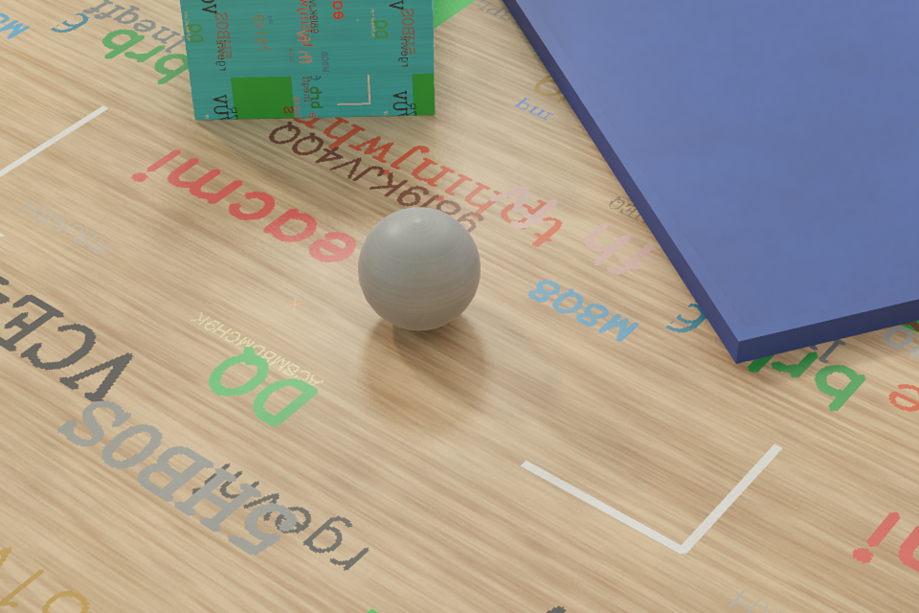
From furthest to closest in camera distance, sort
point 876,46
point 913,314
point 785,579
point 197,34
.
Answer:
point 876,46 > point 197,34 > point 913,314 > point 785,579

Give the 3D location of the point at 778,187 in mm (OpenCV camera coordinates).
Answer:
(122, -45, 714)

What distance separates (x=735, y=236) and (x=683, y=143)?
0.196 feet

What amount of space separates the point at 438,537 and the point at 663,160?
0.21 m

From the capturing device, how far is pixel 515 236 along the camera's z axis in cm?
69.9

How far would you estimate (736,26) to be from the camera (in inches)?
31.44

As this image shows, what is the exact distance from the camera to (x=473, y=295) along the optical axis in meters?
0.65

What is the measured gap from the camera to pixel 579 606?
565mm

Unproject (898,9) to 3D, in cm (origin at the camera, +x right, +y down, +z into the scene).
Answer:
(18.9, -12.8, 80.7)

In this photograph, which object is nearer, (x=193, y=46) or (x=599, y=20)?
(x=193, y=46)

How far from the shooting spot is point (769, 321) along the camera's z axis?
65.6 cm

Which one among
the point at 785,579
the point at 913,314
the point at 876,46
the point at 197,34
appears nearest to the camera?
the point at 785,579

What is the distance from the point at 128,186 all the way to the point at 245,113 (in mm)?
60

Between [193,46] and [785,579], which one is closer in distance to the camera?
[785,579]

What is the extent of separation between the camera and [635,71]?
0.77 meters

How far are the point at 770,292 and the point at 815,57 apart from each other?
0.15 m

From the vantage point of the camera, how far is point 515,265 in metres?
0.69

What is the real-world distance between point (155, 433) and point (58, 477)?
35 millimetres

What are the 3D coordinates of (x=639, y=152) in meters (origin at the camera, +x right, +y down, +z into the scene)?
(0.070, -0.060, 0.732)

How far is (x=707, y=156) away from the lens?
2.392 feet

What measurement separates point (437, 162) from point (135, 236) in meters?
0.12

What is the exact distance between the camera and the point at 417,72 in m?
0.74
